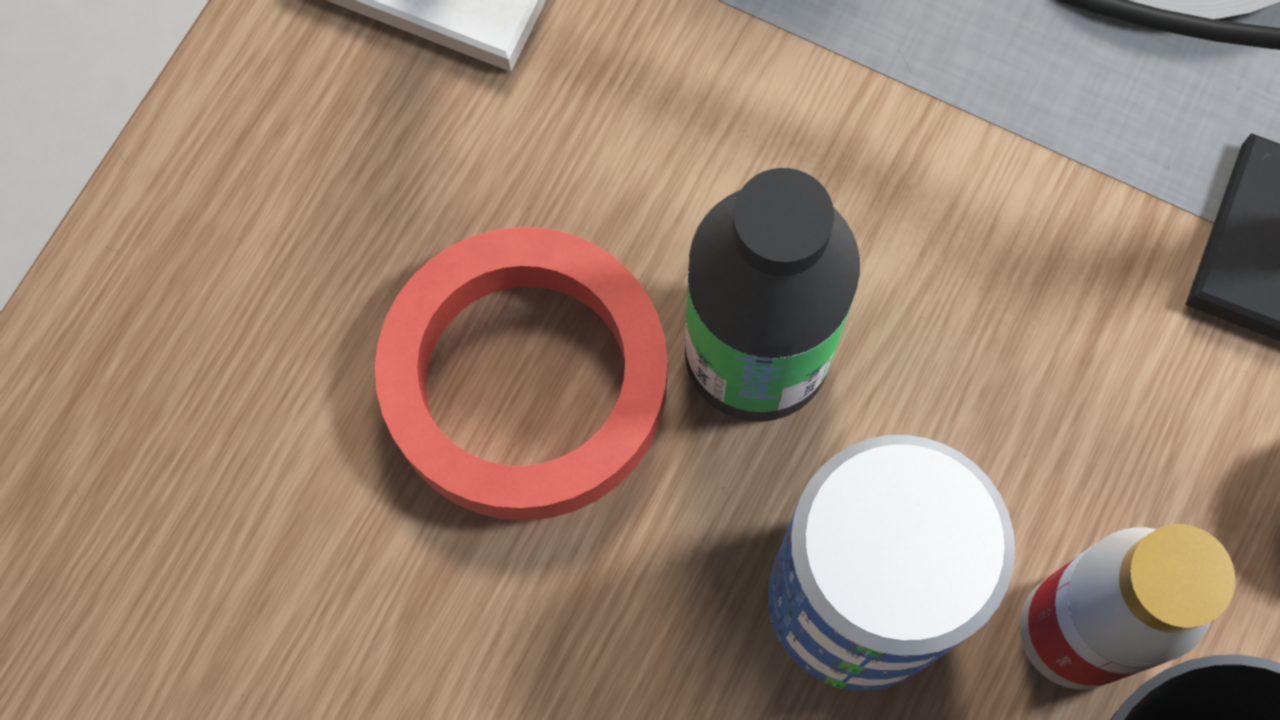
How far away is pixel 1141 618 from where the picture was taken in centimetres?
49.0

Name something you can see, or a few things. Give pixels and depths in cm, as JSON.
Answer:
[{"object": "can", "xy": [889, 562], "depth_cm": 48.9}]

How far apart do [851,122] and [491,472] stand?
0.202 metres

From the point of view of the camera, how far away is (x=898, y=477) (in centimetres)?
49.6

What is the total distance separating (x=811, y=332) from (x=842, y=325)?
28mm

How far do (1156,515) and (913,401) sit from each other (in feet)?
0.320

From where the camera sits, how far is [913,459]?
49.8 centimetres

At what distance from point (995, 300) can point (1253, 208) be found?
0.102 m

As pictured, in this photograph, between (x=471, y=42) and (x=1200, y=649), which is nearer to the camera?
(x=1200, y=649)

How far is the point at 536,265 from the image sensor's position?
0.620 metres

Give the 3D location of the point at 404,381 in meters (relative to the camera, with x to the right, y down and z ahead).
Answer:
(-0.086, 0.008, 0.608)

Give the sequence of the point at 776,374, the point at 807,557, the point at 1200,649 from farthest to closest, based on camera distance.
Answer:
1. the point at 1200,649
2. the point at 776,374
3. the point at 807,557

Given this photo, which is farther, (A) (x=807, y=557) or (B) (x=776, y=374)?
(B) (x=776, y=374)

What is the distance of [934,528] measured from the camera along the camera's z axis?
492 millimetres

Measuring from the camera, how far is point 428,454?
600 millimetres

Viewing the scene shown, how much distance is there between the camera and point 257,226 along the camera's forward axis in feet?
2.138

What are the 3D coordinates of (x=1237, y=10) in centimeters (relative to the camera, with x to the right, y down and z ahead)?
(23.4, -13.7, 65.5)

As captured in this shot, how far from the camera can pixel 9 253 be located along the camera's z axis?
135.8 cm
